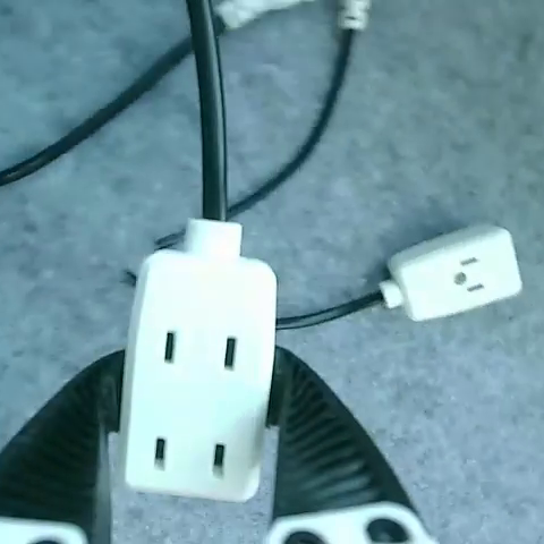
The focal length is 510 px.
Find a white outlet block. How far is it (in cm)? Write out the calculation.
Position in the image: (200, 341)
Edge pixels: (182, 496), (216, 221)
Apparent span = sqrt((216 - 182)**2 + (496 - 221)**2) = 277 px
Actual span ~ 6.2 cm
Distance from the camera = focal length * actual span / apparent span = 510 * 6.2 / 277 = 11.4 cm
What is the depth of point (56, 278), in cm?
21.5
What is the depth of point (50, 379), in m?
0.224
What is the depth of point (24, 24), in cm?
19.4
